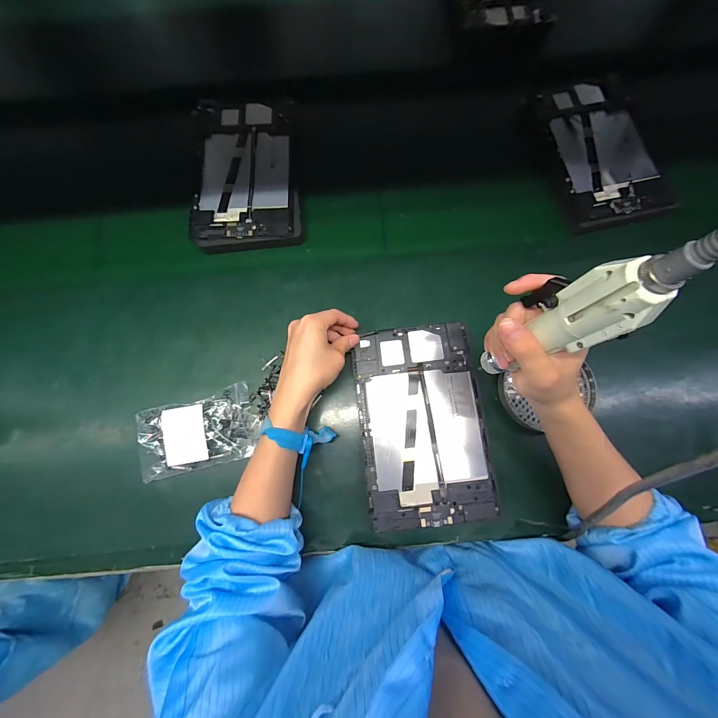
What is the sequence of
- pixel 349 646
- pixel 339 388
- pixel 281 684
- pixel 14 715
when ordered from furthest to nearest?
pixel 14 715 > pixel 339 388 > pixel 349 646 > pixel 281 684

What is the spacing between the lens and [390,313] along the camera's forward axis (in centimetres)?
44.9

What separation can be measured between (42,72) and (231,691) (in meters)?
1.290

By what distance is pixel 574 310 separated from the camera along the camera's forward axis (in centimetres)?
21.3

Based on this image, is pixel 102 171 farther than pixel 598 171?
Yes

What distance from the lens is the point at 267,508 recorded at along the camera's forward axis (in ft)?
1.109

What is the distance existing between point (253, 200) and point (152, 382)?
0.982 ft

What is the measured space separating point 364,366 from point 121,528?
372 millimetres

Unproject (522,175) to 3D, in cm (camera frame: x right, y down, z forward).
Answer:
(26.5, -29.6, 52.1)

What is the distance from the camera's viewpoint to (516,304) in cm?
27.6

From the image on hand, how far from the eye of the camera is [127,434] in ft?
1.432

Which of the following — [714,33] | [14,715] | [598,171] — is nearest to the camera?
[598,171]

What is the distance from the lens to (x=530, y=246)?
469 mm

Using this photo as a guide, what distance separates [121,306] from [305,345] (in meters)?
0.315

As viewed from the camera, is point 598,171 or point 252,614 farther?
point 598,171

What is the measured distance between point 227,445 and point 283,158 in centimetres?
42.5

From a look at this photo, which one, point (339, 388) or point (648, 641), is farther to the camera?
point (339, 388)

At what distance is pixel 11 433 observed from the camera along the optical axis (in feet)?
1.464

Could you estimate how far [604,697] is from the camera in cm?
19.7

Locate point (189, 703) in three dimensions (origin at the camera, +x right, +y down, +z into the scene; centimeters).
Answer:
(-12.5, 25.4, 23.8)

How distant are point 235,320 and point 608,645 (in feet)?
1.651

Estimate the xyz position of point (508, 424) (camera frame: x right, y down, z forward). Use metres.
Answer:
(0.197, 0.086, 0.426)

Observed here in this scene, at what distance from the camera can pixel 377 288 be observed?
1.542 feet
